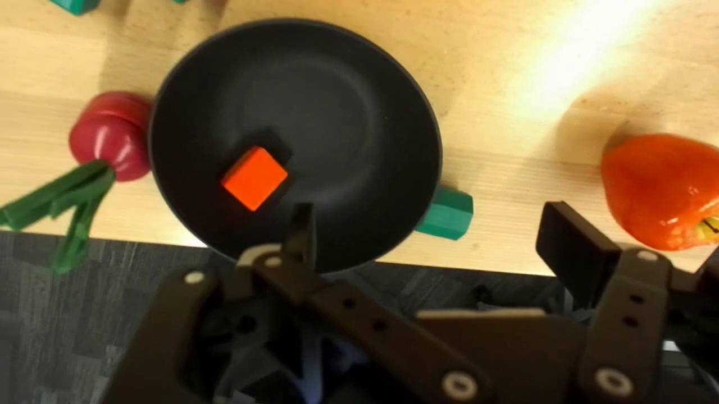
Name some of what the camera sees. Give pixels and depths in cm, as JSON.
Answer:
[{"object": "red block", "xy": [255, 178], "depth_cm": 28.5}, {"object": "green block", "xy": [447, 214], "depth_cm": 30.6}]

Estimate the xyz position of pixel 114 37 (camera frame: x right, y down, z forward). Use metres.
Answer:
(-0.155, -0.105, 0.259)

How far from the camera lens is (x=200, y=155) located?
0.893 ft

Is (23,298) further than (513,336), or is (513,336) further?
(23,298)

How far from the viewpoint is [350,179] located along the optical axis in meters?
0.32

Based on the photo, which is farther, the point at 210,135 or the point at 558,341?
the point at 210,135

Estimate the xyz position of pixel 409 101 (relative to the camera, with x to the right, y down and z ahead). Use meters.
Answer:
(0.029, -0.061, 0.242)

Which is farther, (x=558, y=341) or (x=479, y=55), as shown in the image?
(x=479, y=55)

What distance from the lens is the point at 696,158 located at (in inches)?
10.16

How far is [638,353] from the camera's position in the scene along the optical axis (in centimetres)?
7.3

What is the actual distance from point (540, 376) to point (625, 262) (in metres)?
0.05

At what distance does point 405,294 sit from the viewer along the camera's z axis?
1738 mm

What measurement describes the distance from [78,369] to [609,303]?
2.45m

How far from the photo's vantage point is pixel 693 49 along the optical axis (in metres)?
0.28

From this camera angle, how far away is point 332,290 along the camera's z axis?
0.304ft

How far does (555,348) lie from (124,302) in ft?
6.35

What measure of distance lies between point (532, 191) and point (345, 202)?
157 millimetres

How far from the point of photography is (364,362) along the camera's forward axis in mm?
77
